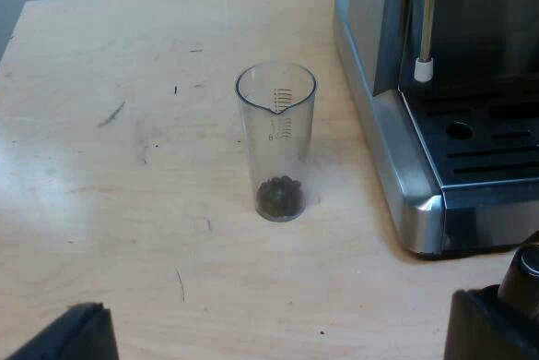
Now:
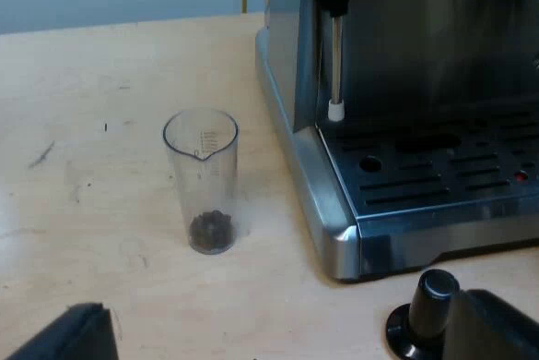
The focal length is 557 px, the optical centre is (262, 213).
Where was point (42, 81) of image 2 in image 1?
[115, 43]
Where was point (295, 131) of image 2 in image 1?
[375, 94]
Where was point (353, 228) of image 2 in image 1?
[437, 198]
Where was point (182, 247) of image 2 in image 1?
[248, 213]
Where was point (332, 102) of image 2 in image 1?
[419, 61]
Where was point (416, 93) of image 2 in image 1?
[514, 56]
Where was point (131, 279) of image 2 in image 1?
[195, 241]
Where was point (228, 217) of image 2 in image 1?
[298, 183]
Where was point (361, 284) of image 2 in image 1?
[441, 262]
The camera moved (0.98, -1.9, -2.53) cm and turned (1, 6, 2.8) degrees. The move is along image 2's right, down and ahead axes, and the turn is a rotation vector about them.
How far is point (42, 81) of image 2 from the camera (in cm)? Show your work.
In image 1: (115, 43)
Lens distortion: small
Without the rotation = (115, 43) rotated by (-1, -6, -2.8) degrees = (43, 57)
Disparity in y = 57 - 81 = -24 px
Pixels from centre = 57 - 213 = -156 px
Depth = (focal length · move down - pixels from centre · move ahead) / disparity = (557 · (-1.9) - (-156) · (-2.53)) / (-24) = (-1058.3 - 394.68) / (-24) = -1452.98 / (-24) = 60.5 cm
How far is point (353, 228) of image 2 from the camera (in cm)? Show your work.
In image 1: (437, 198)
Lens distortion: small
Without the rotation = (437, 198) rotated by (-1, -6, -2.8) degrees = (374, 201)
Disparity in y = 201 - 228 = -27 px
Pixels from centre = 201 - 213 = -12 px
Depth = (focal length · move down - pixels from centre · move ahead) / disparity = (557 · (-1.9) - (-12) · (-2.53)) / (-27) = (-1058.3 - 30.36) / (-27) = -1088.66 / (-27) = 40.3 cm
